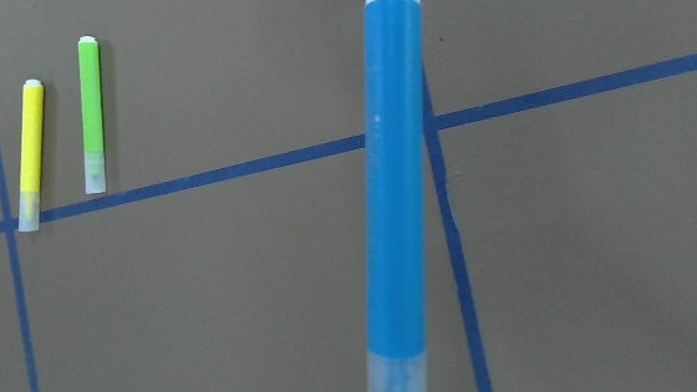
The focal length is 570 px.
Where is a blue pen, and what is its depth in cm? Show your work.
Location: (392, 11)
Edge pixels: (367, 201), (422, 200)
Size in pixels = sqrt((422 - 367)**2 + (201 - 200)**2) = 55 px
Actual size ~ 1.4 cm
Distance = focal length * actual size / size in pixels = 570 * 1.4 / 55 = 14.5 cm
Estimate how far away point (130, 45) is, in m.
0.486
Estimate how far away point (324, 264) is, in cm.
42.9
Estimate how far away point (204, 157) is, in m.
0.462
